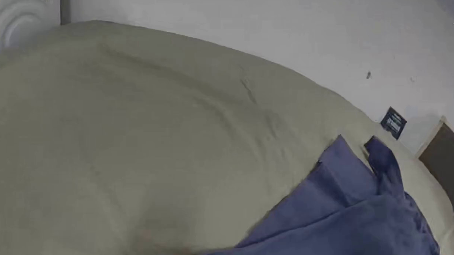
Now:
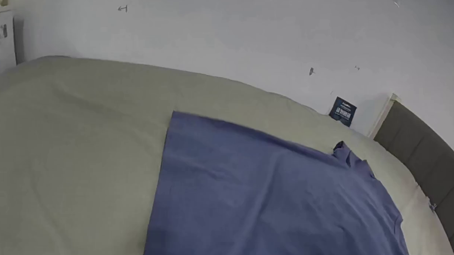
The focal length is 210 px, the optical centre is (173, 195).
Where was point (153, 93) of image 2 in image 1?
[214, 65]
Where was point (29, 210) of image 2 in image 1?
[65, 167]
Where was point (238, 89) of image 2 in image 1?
[296, 79]
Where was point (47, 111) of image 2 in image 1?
[96, 66]
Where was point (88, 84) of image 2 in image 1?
[141, 47]
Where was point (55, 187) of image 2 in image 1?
[101, 143]
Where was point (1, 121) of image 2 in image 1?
[41, 72]
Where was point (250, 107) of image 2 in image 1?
[311, 99]
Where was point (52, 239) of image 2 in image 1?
[92, 207]
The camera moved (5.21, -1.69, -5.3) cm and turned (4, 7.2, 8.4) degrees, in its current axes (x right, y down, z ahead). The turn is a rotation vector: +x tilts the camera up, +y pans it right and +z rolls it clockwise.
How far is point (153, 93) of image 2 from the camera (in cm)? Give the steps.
In image 1: (214, 65)
Lens distortion: too large to triangulate
Depth ~ 54.5 cm
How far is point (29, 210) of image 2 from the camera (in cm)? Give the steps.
In image 1: (65, 167)
Lens distortion: too large to triangulate
Depth ~ 23.1 cm
